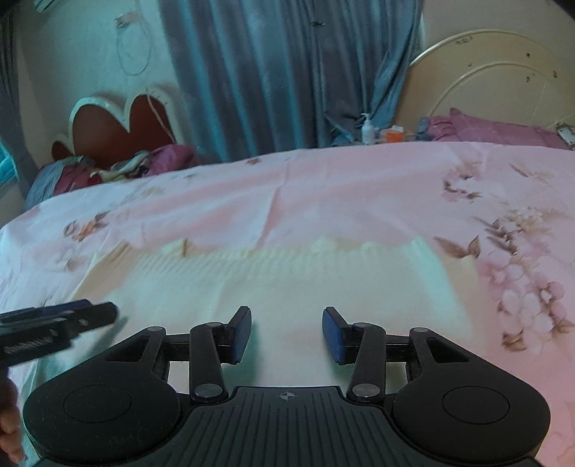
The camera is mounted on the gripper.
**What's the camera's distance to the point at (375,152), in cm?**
about 35.2 cm

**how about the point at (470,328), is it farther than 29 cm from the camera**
nope

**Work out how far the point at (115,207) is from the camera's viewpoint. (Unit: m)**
about 0.392 m

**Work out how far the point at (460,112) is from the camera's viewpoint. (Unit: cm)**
about 110.5 cm

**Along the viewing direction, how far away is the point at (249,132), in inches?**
about 54.5 in

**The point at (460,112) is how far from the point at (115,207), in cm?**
about 160.8 cm

